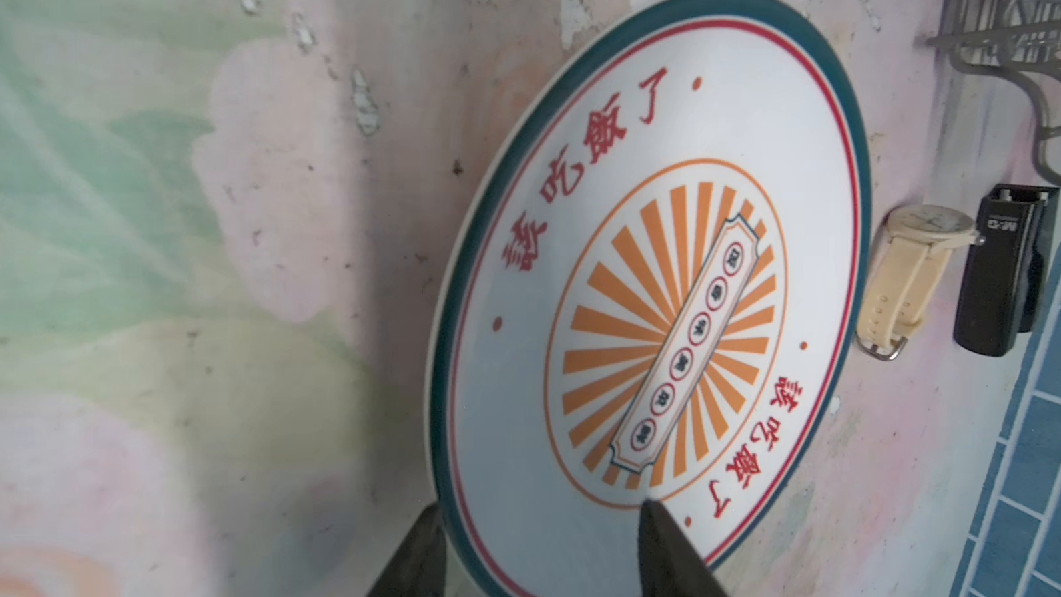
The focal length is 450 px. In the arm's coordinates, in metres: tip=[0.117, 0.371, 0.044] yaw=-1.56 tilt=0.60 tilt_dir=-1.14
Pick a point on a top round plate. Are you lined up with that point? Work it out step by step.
Top round plate: pixel (653, 286)
Going straight down, the gripper lands at: (498, 474)
Gap right in the image ≈ 0.056 m
Gap up in the image ≈ 0.034 m
Image right, in the arm's axes = (cos(yaw), sin(yaw)) = (cos(-1.56), sin(-1.56)) = (0.011, -1.000)
Image up, in the arm's axes = (-sin(yaw), cos(yaw)) = (1.000, 0.011)
Move = gap right × image right + gap up × image up = 0.056 × (0.011, -1.000) + 0.034 × (1.000, 0.011) = (0.035, -0.056) m
Goal = tip + move = (0.117, 0.371) + (0.035, -0.056) = (0.152, 0.315) m
Length of the move = √(0.035² + (-0.056)²) = 0.066 m
Lined up (within 0.02 m)? 0.066 ≥ 0.02, so no
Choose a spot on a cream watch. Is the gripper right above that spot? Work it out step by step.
Cream watch: pixel (929, 230)
Going straight down, the gripper lands at: (498, 474)
Gap right in the image ≈ 0.227 m
Gap up in the image ≈ 0.039 m
Image right, in the arm's axes = (cos(yaw), sin(yaw)) = (cos(-1.56), sin(-1.56)) = (0.011, -1.000)
Image up, in the arm's axes = (-sin(yaw), cos(yaw)) = (1.000, 0.011)
Move = gap right × image right + gap up × image up = 0.227 × (0.011, -1.000) + 0.039 × (1.000, 0.011) = (0.041, -0.227) m
Goal = tip + move = (0.117, 0.371) + (0.041, -0.227) = (0.158, 0.144) m
Length of the move = √(0.041² + (-0.227)²) = 0.231 m
Lined up (within 0.02 m)? 0.231 ≥ 0.02, so no
